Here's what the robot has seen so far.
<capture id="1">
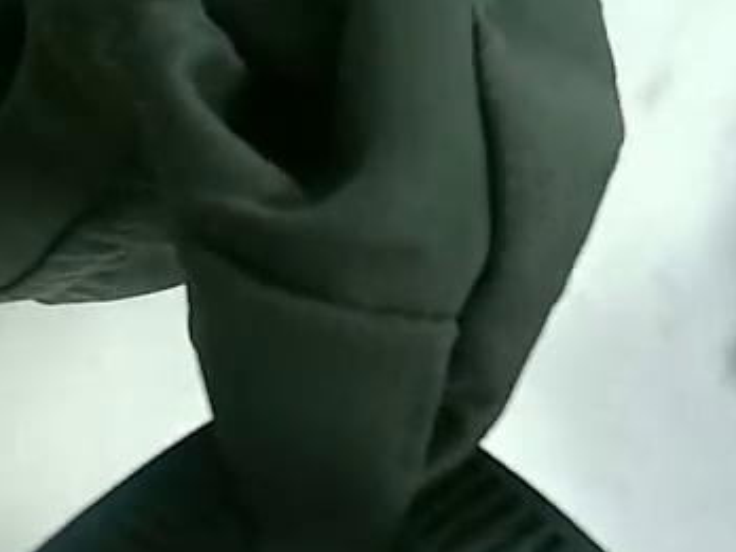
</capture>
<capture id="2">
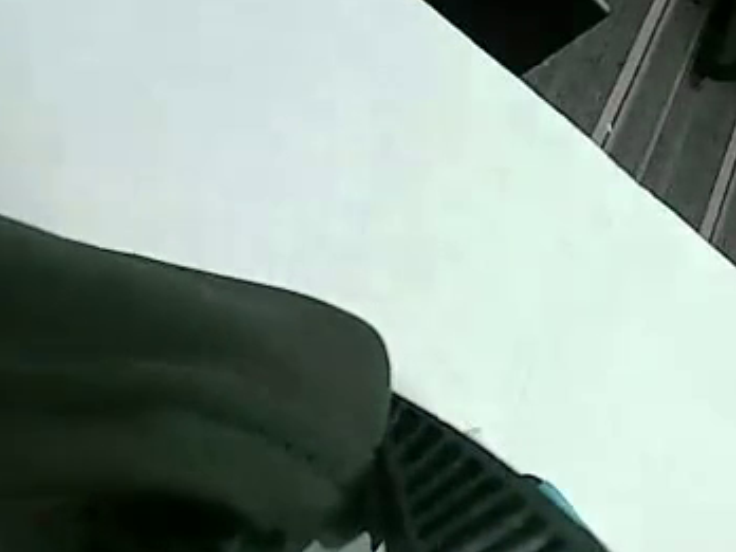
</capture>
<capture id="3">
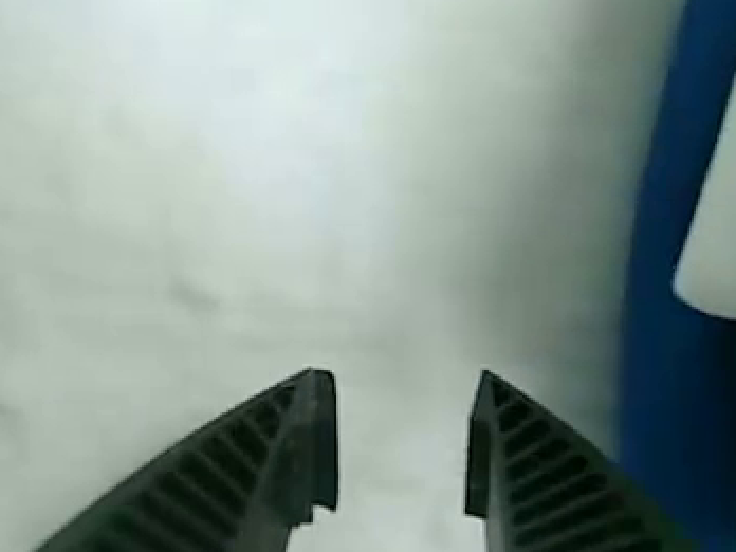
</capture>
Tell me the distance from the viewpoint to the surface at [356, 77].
around 14.3 cm
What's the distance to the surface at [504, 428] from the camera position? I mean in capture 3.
around 11.9 cm
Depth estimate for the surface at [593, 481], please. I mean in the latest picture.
around 10.6 cm
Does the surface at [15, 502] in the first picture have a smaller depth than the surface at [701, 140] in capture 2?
yes
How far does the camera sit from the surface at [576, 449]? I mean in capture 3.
around 11.0 cm
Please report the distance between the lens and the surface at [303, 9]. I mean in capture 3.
around 14.3 cm
